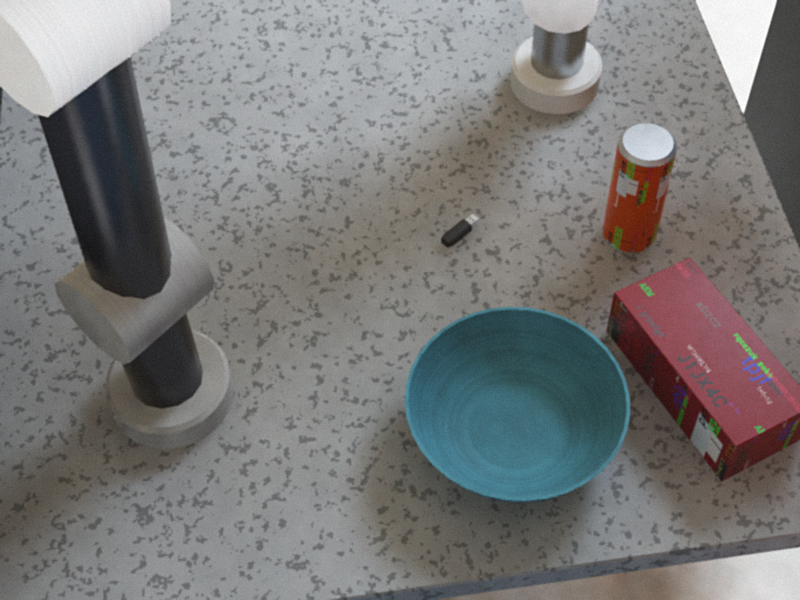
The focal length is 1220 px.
As the crow flies, the bowl at 517,404 to the box at 706,367 is 16.9cm.
Looking at the plug at 458,231 and the box at 706,367, what sits nearer the lens is the box.
Measured from the camera, the spot at pixel 741,462 is 103.1cm away.
The bowl at 517,404 appears at a camera distance of 109.0cm.
